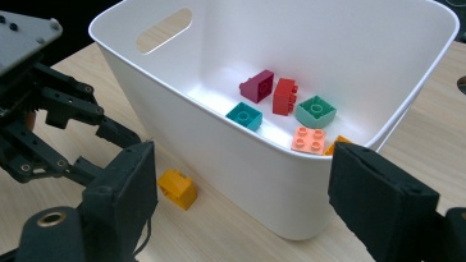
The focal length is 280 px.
[request] From the middle of the image, which direction, right or left, should a sideways sweep go so that it reaches the border having never met the green brick near (315,110)?
[reply] Left
[request] If the green brick near (315,110) slid sideways at a constant speed, which way, left or right, would get it out of the photo later?
[reply] Left
